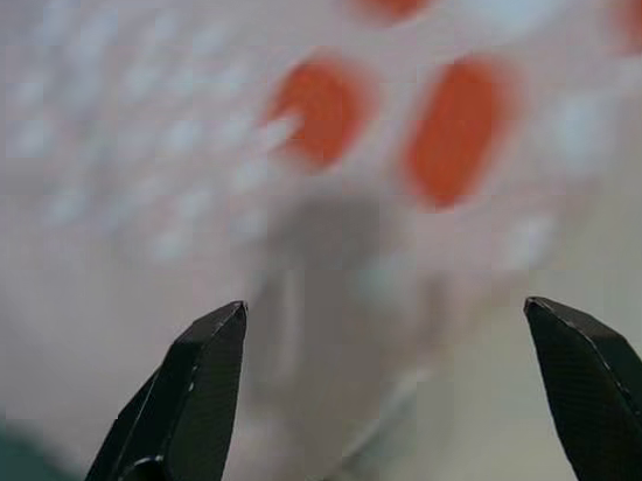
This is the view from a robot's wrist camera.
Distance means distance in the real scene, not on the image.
Now find how far pixel 228,211 is from pixel 584,476.

~14.6cm

Quick one: depth of pixel 313,176?

~19.5cm

pixel 203,341 further than 6cm from cam
Reply YES or NO.

YES

How far does pixel 314,51 sit from pixel 178,436?

~15.8cm

At what distance from the camera does pixel 569,323 appear?

~9.1cm

Which is nearest the camera out of pixel 584,476 and pixel 228,211?

pixel 584,476

Depth check: is pixel 314,51 in front of pixel 178,436 from the camera's point of view? Reply YES or NO.

NO

